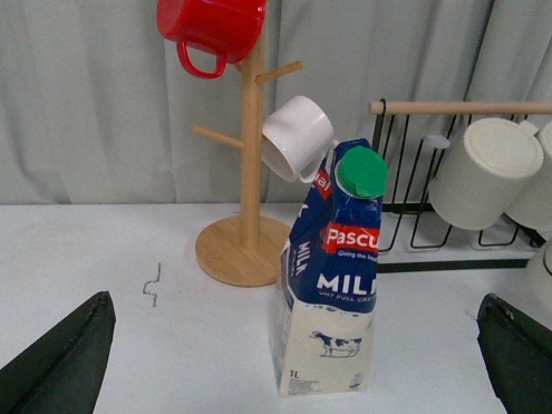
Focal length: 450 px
which is further from the gripper's fingertips, the milk carton at 326,299 or the small white mug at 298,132? give the object's name.
the small white mug
Along the gripper's pointing axis, does a displacement of 10 cm bring the fingertips beyond the plane level with the wooden mug tree?
no
So in this frame, is the cup off to the left or the right of the gripper?
left
To reach the wooden mug tree, which is stationary, would the cup move closer to the camera or farther from the camera?
farther
